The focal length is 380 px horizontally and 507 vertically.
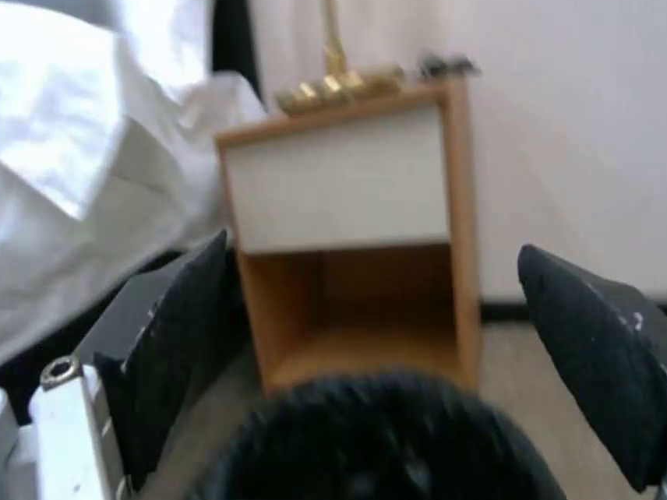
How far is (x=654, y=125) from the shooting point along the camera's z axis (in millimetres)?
676

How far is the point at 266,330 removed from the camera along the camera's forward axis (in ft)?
2.48

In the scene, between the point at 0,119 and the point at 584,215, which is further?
the point at 584,215

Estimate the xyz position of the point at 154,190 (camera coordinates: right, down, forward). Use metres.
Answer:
(-0.249, -0.062, 0.534)

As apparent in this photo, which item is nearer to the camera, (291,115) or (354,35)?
(291,115)

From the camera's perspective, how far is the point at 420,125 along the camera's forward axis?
0.52m

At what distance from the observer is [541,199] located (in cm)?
78.5

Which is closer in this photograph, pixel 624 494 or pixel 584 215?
pixel 624 494

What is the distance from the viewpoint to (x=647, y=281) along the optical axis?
0.76 metres

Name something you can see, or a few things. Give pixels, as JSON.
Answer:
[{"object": "bin", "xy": [389, 444]}]

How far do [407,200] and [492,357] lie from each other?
421mm

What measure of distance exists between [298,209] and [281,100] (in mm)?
141

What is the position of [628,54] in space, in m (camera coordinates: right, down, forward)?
(0.524, -0.260, 0.662)

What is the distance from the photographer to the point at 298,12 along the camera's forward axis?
0.87 metres

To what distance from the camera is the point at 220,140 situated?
0.64m

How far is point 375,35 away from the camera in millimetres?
819

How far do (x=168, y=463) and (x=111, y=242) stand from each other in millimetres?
412

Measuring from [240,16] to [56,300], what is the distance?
0.67 meters
